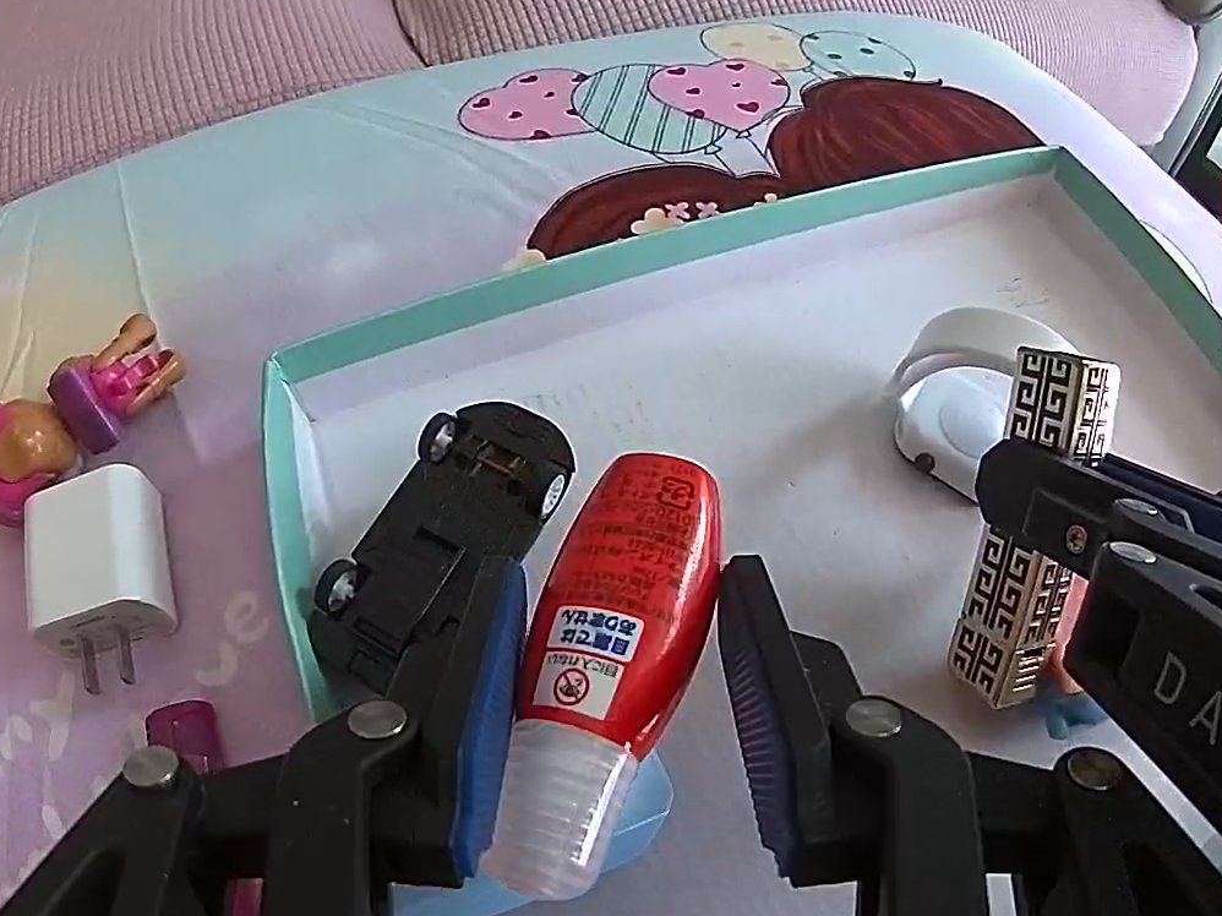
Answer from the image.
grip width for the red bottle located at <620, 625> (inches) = 1
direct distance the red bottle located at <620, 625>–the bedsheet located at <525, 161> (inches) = 8
